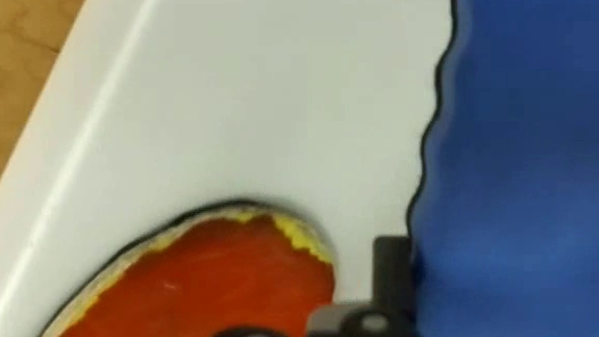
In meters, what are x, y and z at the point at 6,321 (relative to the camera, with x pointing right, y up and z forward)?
(-0.105, -0.056, 0.289)

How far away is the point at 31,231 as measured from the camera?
0.918 ft

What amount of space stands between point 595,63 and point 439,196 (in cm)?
4.1

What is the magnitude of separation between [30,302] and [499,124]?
0.669 feet

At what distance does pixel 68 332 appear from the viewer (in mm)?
294

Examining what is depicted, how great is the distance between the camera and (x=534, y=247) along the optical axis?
0.154m

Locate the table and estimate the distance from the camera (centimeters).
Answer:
(301,92), 31.8 centimeters

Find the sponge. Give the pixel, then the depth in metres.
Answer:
(571, 101), 0.151 metres

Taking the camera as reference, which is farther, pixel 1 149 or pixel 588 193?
pixel 1 149

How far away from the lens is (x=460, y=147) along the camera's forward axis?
0.504 ft

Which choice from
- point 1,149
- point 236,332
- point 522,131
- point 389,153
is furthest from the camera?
point 1,149

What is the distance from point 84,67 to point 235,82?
0.177 feet

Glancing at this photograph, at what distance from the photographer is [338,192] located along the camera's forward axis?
0.362 metres

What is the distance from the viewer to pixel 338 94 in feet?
1.089

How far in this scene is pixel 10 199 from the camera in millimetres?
294

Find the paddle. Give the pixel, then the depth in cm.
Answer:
[155, 332], 31.7 cm

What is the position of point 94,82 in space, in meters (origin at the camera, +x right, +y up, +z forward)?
(-0.069, 0.029, 0.271)

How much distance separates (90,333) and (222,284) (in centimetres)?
5.6

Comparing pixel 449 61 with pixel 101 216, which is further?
pixel 101 216

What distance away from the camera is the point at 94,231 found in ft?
0.957
